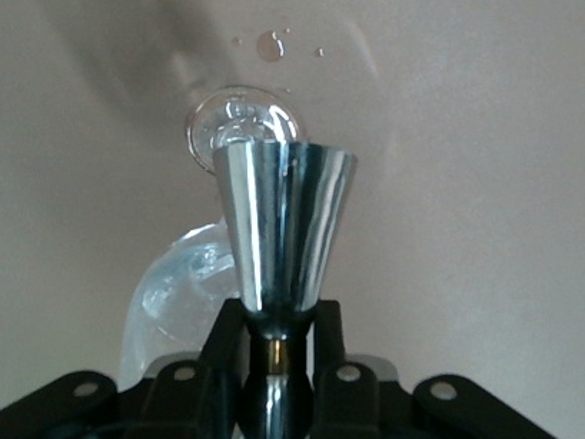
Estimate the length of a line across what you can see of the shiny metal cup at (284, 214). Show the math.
True span ≈ 5.1 cm
Endpoints: (284, 143), (284, 338)
Span in pixels = 338 - 143 = 195 px
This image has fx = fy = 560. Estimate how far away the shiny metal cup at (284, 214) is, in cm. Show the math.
Distance from the camera = focal length · true span / span in pixels = 560 · 5.1 / 195 = 14.6 cm
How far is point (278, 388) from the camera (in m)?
0.14
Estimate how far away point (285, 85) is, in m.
0.33
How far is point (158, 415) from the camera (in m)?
0.10
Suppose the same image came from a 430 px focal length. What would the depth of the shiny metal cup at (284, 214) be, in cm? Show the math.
Distance from the camera = focal length · true span / span in pixels = 430 · 5.1 / 195 = 11.2 cm
